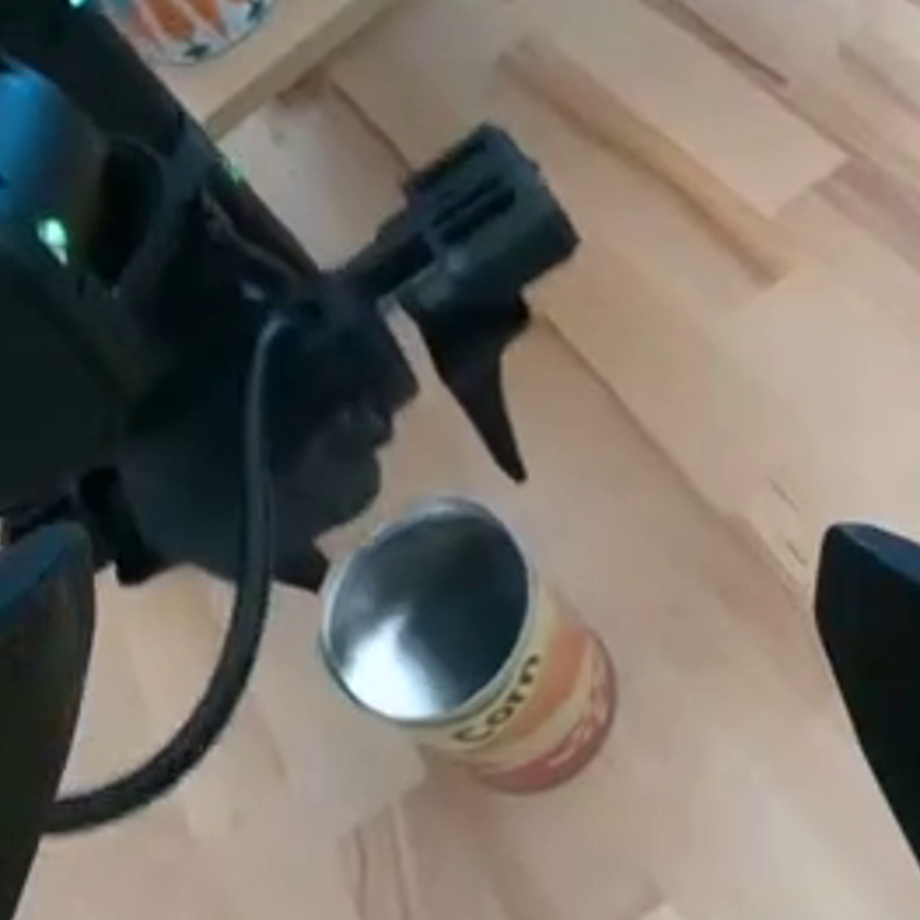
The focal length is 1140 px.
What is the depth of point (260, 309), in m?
0.256
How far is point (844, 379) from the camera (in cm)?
41.4
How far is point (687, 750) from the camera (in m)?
0.372
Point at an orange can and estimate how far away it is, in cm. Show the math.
Location: (463, 655)
Edges: (393, 722), (551, 589)
Apparent size = √((551 − 393)² + (722 − 589)²) = 207 px
Real size ≈ 5.8 cm
Depth = focal length × real size ÷ apparent size = 1140 × 5.8 ÷ 207 = 31.9 cm
